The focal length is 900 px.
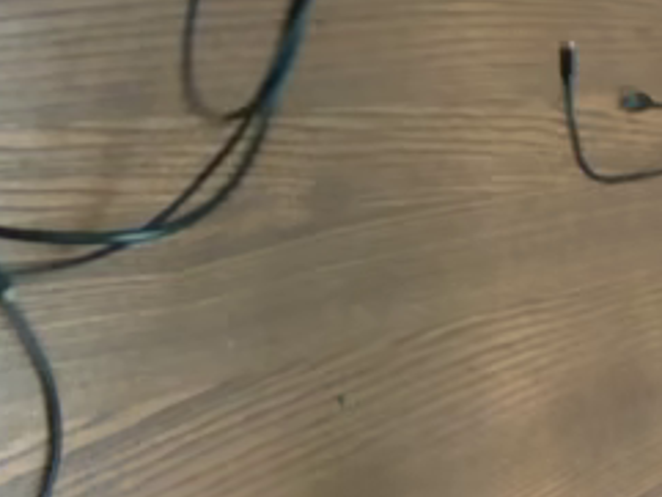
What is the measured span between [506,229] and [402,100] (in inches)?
5.70

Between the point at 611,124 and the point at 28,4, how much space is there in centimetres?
53.7

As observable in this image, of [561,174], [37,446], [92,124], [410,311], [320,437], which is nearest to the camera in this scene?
[37,446]

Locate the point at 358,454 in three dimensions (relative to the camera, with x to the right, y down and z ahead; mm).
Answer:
(19, 145, 619)

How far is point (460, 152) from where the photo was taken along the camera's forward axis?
2.308ft

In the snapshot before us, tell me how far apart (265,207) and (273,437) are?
0.15 m

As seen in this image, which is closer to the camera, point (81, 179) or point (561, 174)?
point (81, 179)

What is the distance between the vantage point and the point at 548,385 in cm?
75.2

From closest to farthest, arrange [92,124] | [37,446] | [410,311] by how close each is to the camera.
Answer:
[37,446] < [92,124] < [410,311]

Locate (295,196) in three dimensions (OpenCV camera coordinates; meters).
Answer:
(-0.024, -0.034, 0.601)

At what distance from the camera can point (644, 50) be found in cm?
87.0

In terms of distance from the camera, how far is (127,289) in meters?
0.52

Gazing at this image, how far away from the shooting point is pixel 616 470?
2.650 feet

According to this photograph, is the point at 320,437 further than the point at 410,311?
No

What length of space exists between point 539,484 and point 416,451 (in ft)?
0.49

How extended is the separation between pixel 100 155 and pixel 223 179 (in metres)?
0.08

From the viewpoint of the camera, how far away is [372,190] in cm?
64.3

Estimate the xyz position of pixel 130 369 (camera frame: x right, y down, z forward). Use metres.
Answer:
(-0.117, 0.071, 0.517)

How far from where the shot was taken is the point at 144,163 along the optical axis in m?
0.53

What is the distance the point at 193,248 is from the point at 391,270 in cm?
16.3

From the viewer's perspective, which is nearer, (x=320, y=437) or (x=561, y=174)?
(x=320, y=437)

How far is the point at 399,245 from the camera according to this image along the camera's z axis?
657mm

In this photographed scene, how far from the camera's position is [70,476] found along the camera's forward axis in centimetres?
48.8
